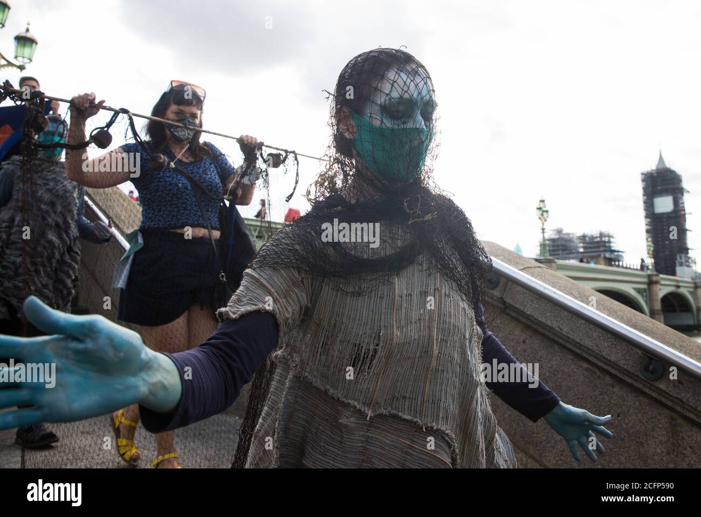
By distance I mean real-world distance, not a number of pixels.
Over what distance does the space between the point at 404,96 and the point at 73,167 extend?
197cm

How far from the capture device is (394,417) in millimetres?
1405

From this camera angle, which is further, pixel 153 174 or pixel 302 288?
pixel 153 174

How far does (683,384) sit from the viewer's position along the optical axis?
2951 mm

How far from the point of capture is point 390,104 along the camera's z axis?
1.48 metres

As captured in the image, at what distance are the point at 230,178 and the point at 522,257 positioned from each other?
233 centimetres

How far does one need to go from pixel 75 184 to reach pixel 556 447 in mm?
3681

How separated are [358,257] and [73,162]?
1953 mm

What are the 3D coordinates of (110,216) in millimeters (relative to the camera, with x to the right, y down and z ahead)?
(-2330, -411, 5145)

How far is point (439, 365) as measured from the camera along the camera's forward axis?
56.5 inches

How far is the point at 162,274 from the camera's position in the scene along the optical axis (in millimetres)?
2809

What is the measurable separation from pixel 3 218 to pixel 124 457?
181cm

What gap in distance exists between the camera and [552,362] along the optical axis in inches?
134

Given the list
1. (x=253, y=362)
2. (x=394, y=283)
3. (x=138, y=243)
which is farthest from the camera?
(x=138, y=243)

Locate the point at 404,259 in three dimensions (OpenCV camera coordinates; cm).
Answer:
(15, 0, 145)

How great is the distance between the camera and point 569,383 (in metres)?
3.32

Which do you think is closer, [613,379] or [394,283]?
[394,283]

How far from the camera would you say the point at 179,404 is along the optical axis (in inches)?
38.7

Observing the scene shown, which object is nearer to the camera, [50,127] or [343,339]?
[343,339]

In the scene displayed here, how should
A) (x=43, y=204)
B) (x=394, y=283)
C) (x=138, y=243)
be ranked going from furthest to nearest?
(x=43, y=204) → (x=138, y=243) → (x=394, y=283)

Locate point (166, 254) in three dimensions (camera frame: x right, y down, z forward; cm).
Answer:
(-99, -2, 283)

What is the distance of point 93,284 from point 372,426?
493 cm

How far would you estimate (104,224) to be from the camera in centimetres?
433
